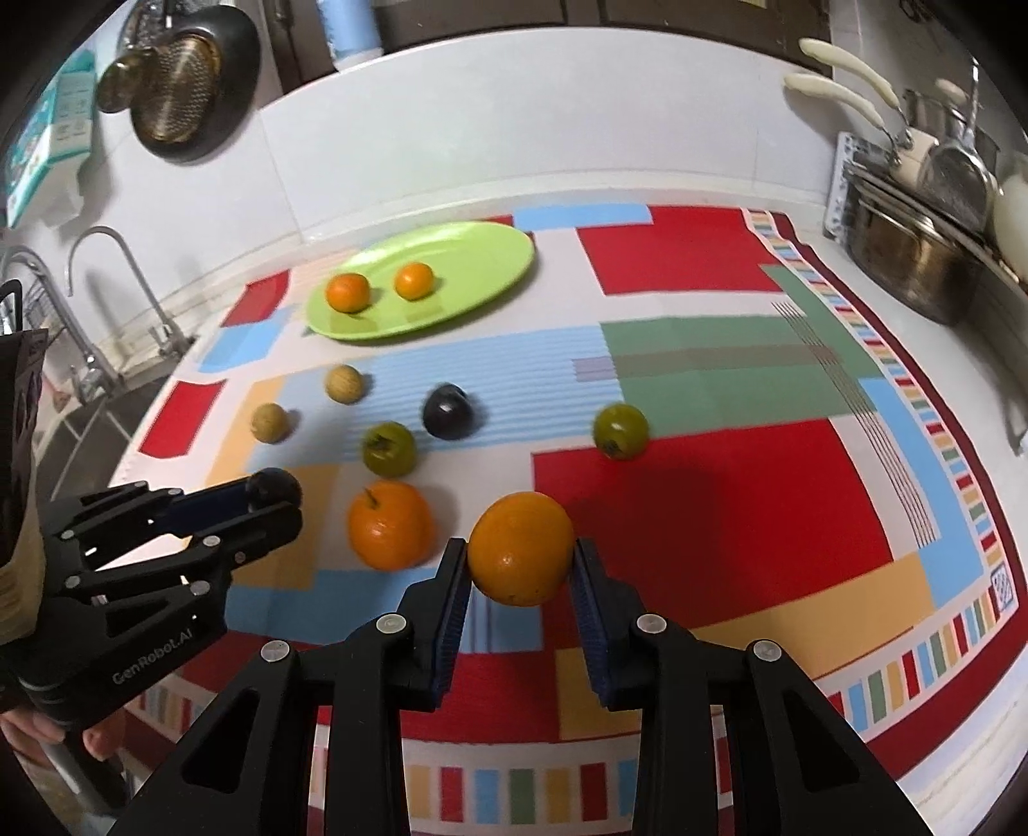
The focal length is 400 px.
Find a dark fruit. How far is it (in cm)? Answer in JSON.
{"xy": [448, 416], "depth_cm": 20.0}
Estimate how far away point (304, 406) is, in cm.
25.5
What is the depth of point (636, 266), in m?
0.319
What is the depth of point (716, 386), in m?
0.217
